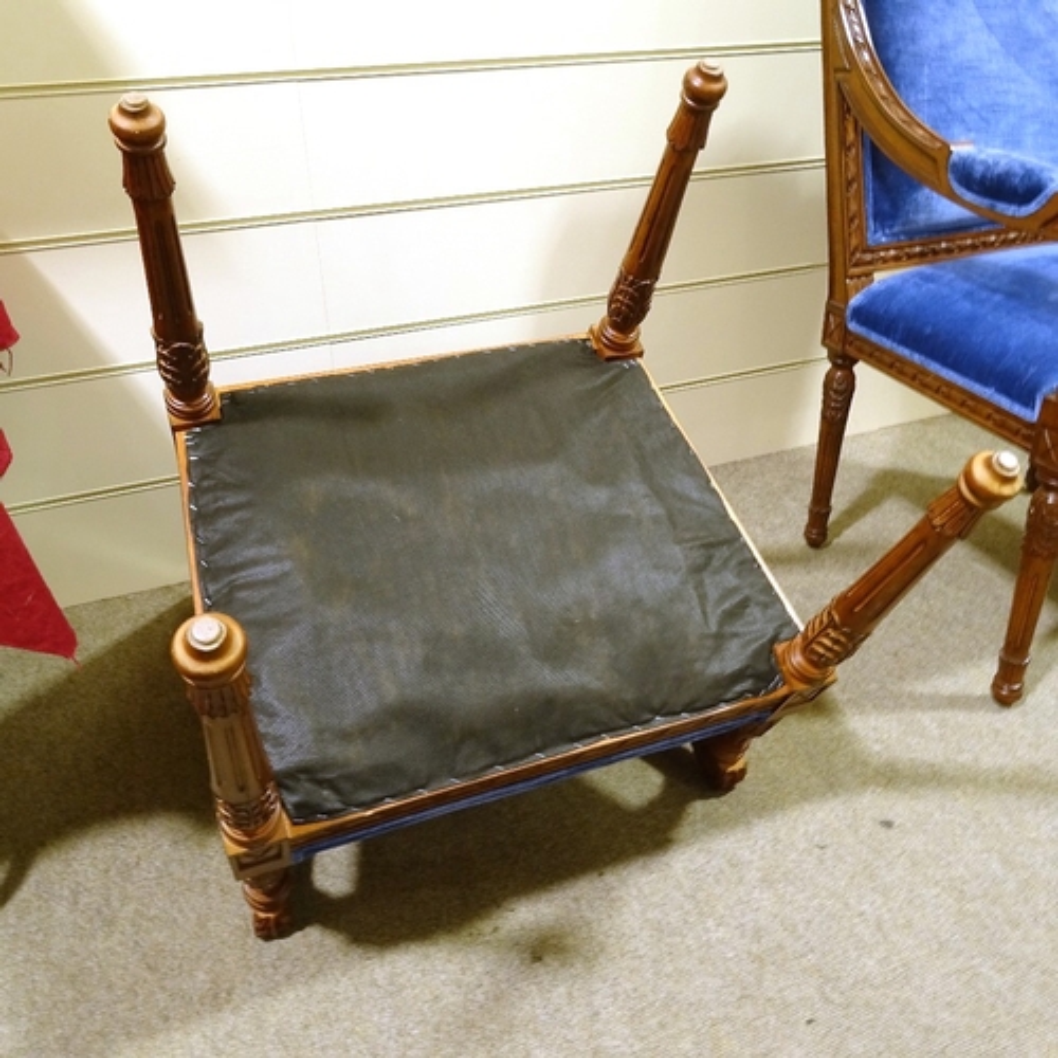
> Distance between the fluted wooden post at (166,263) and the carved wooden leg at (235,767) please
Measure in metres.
The distance is about 0.55 m.
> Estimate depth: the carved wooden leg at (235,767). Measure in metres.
Around 1.31 m.
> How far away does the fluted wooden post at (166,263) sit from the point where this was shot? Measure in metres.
1.55 m, roughly.
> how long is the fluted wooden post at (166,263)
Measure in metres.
About 0.35 m.
